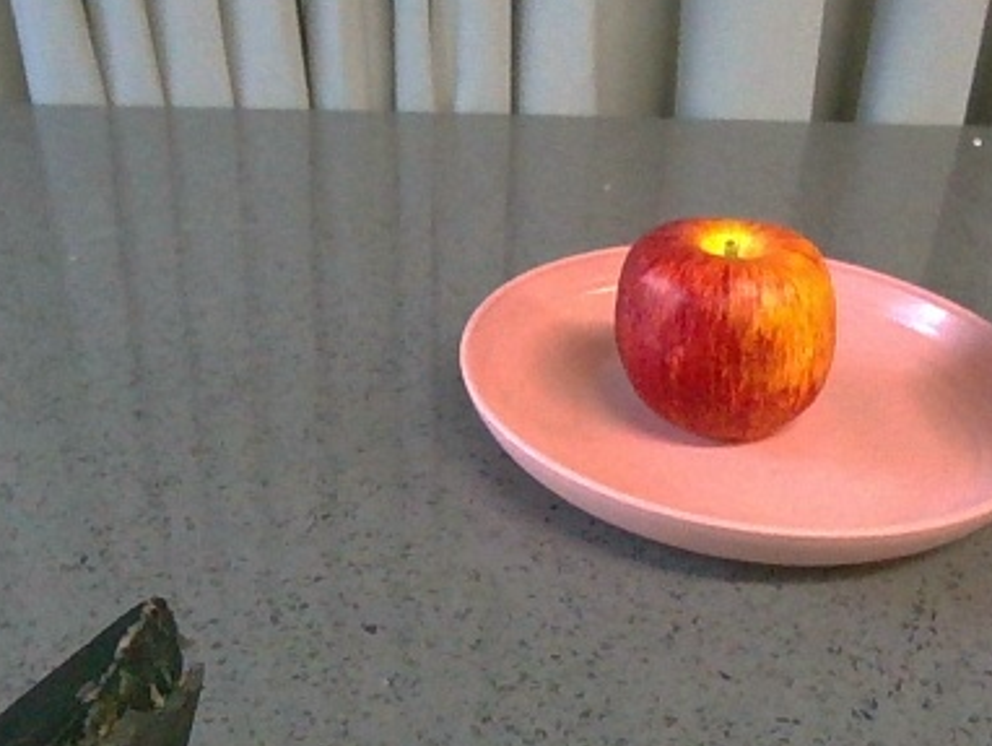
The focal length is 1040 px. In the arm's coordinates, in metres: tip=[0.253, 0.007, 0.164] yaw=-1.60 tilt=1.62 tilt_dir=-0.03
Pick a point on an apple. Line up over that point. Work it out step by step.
Apple: at (728, 328)
Spot straight below the gripper: below the image
Error right in the image ≈ 0.062 m
Error up in the image ≈ 0.204 m
Image right, in the arm's axes = (cos(yaw), sin(yaw)) = (cos(-1.60), sin(-1.60)) = (-0.029, -1.000)
Image up, in the arm's axes = (-sin(yaw), cos(yaw)) = (1.000, -0.029)
Move = error right × image right + error up × image up = 0.062 × (-0.029, -1.000) + 0.204 × (1.000, -0.029) = (0.202, -0.068) m
Goal = tip + move = (0.253, 0.007) + (0.202, -0.068) = (0.455, -0.061) m
Length of the move = √(0.202² + (-0.068)²) = 0.213 m
Lined up already (within 0.02 m)? 0.213 ≥ 0.02, so no
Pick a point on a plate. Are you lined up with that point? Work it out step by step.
Plate: at (923, 456)
Spot straight below the gripper: below the image
Error right in the image ≈ 0.132 m
Error up in the image ≈ 0.207 m
Image right, in the arm's axes = (cos(yaw), sin(yaw)) = (cos(-1.60), sin(-1.60)) = (-0.029, -1.000)
Image up, in the arm's axes = (-sin(yaw), cos(yaw)) = (1.000, -0.029)
Move = error right × image right + error up × image up = 0.132 × (-0.029, -1.000) + 0.207 × (1.000, -0.029) = (0.203, -0.138) m
Goal = tip + move = (0.253, 0.007) + (0.203, -0.138) = (0.456, -0.131) m
Length of the move = √(0.203² + (-0.138)²) = 0.245 m
Lined up (within 0.02 m)? 0.245 ≥ 0.02, so no
